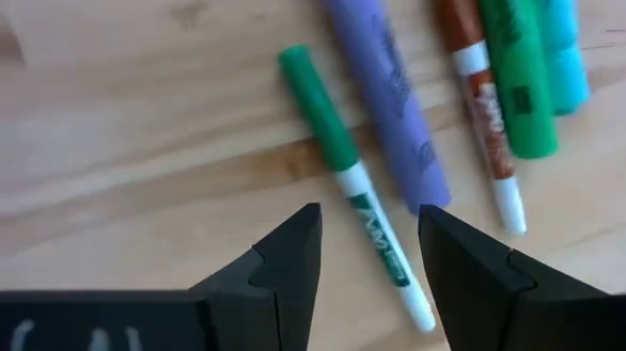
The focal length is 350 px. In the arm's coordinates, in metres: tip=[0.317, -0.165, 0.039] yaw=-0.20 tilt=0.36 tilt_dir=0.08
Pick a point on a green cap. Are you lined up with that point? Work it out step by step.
Green cap: at (323, 110)
Spot straight below the gripper: (344, 193)
Gap right in the image: about -0.008 m
Gap up in the image: about 0.033 m
Image right, in the arm's axes = (cos(yaw), sin(yaw)) = (cos(-0.20), sin(-0.20)) = (0.980, -0.199)
Image up, in the arm's axes = (-sin(yaw), cos(yaw)) = (0.199, 0.980)
Move = gap right * image right + gap up * image up = -0.008 * (0.980, -0.199) + 0.033 * (0.199, 0.980) = (-0.001, 0.034) m
New position = tip + move = (0.317, -0.165) + (-0.001, 0.034) = (0.316, -0.131) m
Length of the move = sqrt((-0.001)^2 + 0.034^2) = 0.034 m
Lined up (within 0.02 m)? 0.034 >= 0.02, so no
